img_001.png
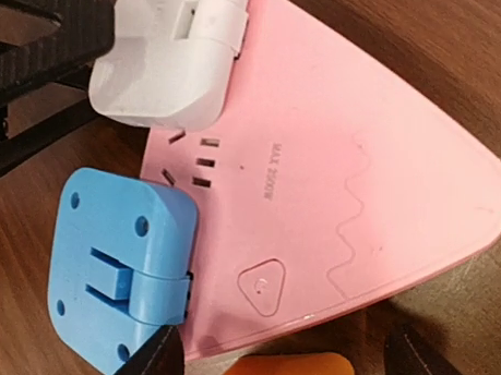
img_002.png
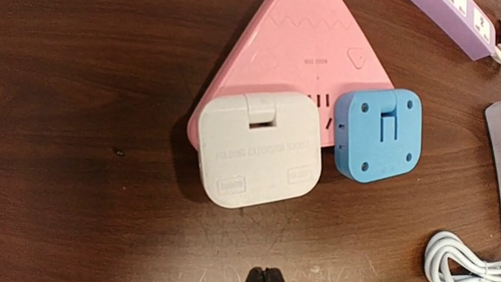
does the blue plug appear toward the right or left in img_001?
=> Left.
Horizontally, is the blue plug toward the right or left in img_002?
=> Right.
